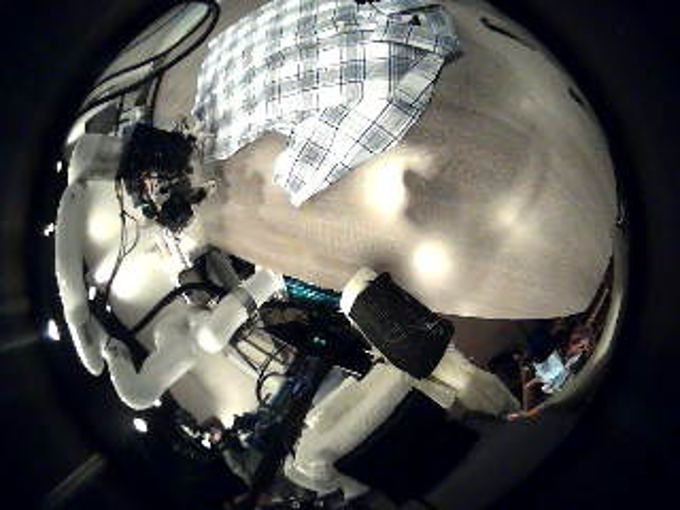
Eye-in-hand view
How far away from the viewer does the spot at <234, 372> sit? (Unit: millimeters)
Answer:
3001 millimeters or so.
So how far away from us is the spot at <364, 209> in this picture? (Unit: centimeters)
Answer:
It's roughly 22.5 centimeters from the lens.
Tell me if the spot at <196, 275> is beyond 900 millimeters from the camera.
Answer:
Yes
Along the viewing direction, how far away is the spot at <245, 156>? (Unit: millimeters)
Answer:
The camera is 259 millimeters from the spot at <245, 156>.
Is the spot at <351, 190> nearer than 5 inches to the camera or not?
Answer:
No
